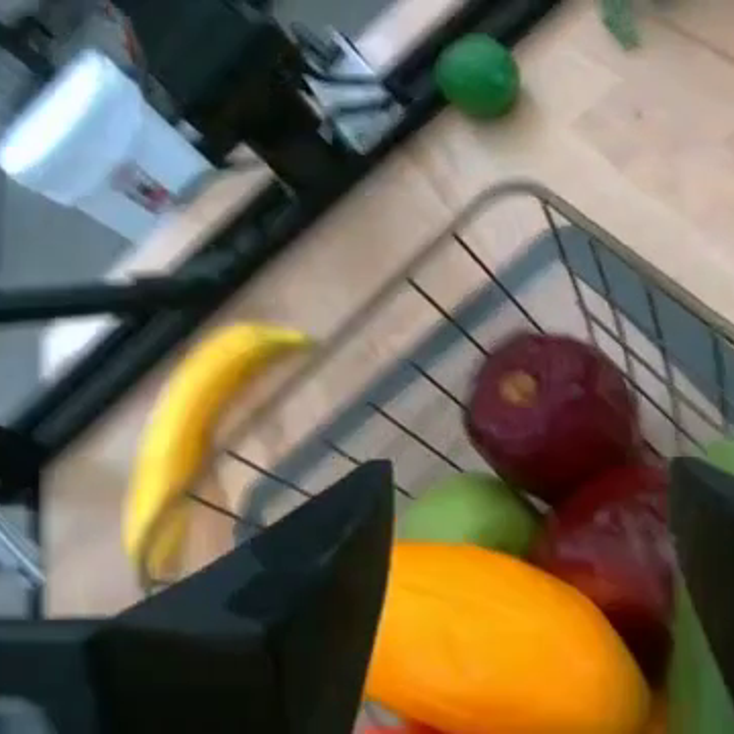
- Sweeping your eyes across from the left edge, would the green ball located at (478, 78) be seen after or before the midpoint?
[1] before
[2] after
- 2
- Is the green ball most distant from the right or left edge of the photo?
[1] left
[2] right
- 1
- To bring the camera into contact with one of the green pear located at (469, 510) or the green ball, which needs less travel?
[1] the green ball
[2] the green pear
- 2
